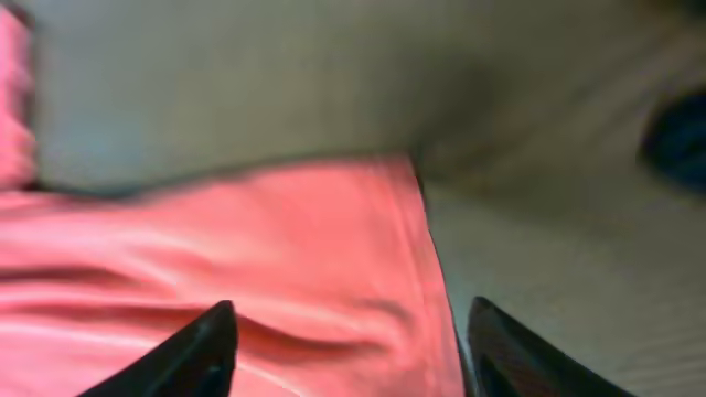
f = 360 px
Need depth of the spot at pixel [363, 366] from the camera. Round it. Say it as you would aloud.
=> eight inches
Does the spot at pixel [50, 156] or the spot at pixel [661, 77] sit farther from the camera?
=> the spot at pixel [50, 156]
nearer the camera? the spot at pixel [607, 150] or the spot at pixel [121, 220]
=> the spot at pixel [607, 150]
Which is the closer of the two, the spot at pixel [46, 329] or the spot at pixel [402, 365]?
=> the spot at pixel [402, 365]
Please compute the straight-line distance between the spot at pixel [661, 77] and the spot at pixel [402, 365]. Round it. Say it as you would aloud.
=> eight inches
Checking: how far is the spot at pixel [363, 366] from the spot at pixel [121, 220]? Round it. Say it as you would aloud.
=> eight inches
